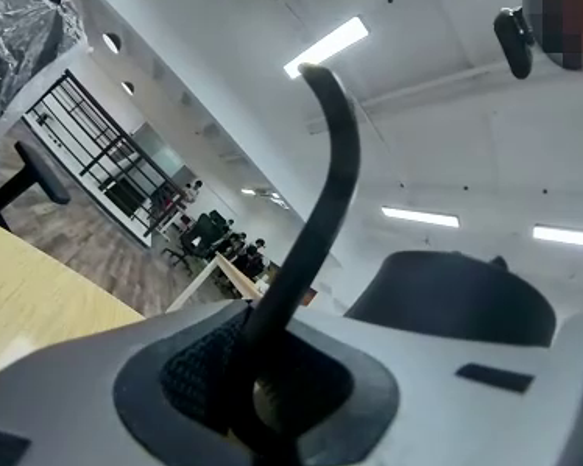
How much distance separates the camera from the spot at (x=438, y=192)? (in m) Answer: It's about 3.696 m away.
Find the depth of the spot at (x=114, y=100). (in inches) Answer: 156.1 in.
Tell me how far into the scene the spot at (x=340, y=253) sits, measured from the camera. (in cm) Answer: Its depth is about 546.7 cm.
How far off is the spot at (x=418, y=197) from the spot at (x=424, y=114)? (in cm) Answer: Somewhere around 166.0 cm.
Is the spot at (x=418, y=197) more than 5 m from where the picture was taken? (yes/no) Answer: No.
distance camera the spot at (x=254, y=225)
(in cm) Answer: 585.9 cm or so.
